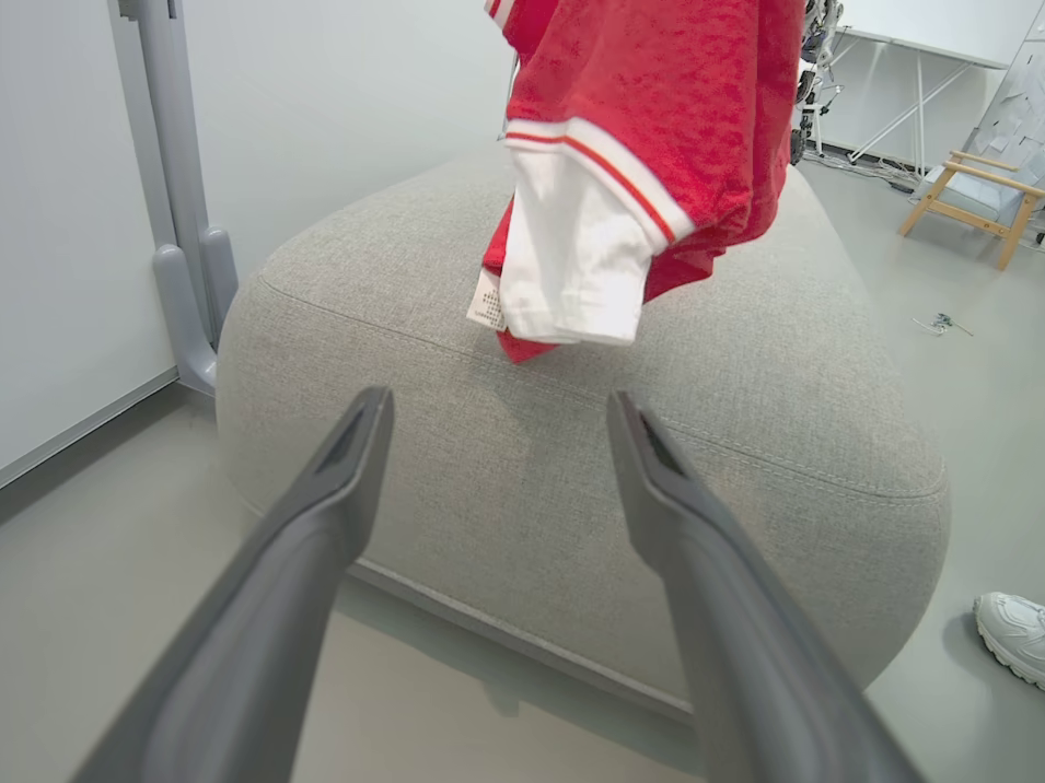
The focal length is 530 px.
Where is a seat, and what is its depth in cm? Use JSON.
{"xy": [549, 493], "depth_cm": 34.4}
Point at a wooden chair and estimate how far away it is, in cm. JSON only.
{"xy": [987, 197], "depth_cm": 198.5}
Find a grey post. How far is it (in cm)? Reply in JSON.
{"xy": [183, 252], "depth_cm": 61.7}
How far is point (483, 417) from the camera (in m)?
0.348
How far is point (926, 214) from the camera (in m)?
2.216
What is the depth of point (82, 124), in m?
0.476
